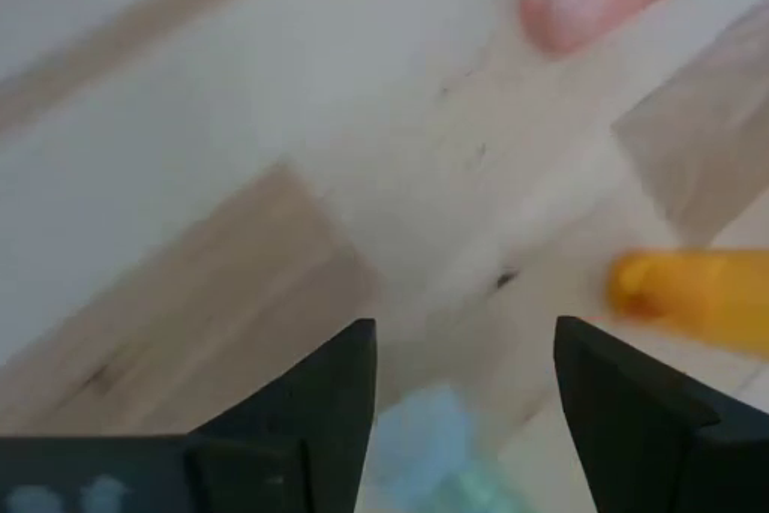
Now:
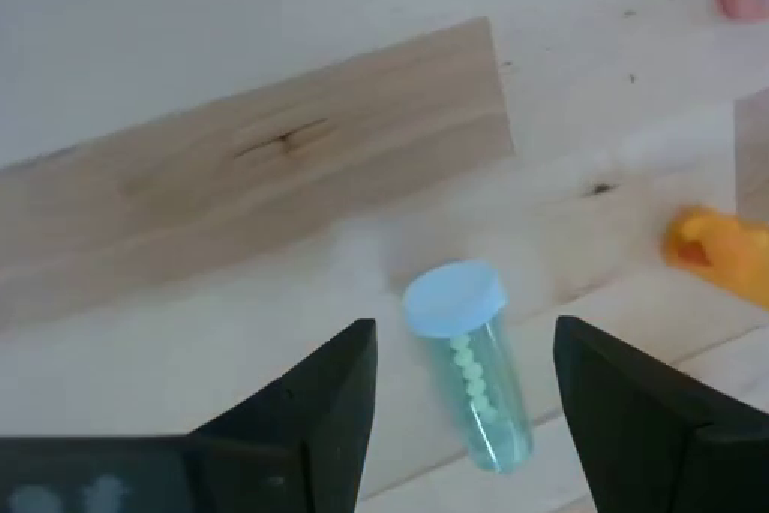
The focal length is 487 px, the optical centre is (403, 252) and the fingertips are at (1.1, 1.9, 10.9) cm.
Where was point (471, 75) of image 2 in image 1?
[293, 224]
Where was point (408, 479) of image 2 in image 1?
out of view
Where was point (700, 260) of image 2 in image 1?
[651, 313]
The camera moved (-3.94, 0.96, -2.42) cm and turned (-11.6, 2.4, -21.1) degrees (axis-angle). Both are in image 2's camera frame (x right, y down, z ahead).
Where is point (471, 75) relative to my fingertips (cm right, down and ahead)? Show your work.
Match in image 1: (293, 224)
Lens distortion: small
Without the rotation = (293, 224) rotated by (11.6, -2.4, 21.1) degrees = (304, 80)
Shift in x = 304 - 471 = -167 px
Pixels from centre = 304 - 403 = -99 px
Depth = (focal length · move right - pixels from centre · move ahead) / shift = (487 · (-3.94) - (-99) · (-2.42)) / (-167) = (-1918.78 - 239.58) / (-167) = -2158.36 / (-167) = 12.9 cm
Right of the camera = (x - centre x) · depth / focal length = (471 - 403) · 12.9 / 487 = 1.8 cm
Down from the camera = (y - centre y) · depth / focal length = (75 - 252) · 12.9 / 487 = -4.7 cm
From the fingertips = (right, down, depth) - fingertips = (1.8, -4.7, 12.9) - (1.1, 1.9, 10.9) = (0.7, -6.6, 2.0) cm
Between the fingers? no
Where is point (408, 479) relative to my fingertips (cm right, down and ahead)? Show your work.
Match in image 1: out of view, so can't triangulate
Estimated depth ≈ 16.6 cm
Right of the camera = (x - centre x) · depth / focal length = (408 - 403) · 16.6 / 487 = 0.2 cm
Down from the camera = (y - centre y) · depth / focal length = (479 - 252) · 16.6 / 487 = 7.7 cm
From the fingertips = (right, down, depth) - fingertips = (0.2, 7.7, 16.6) - (1.1, 1.9, 10.9) = (-0.9, 5.8, 5.7) cm
Between the fingers? no
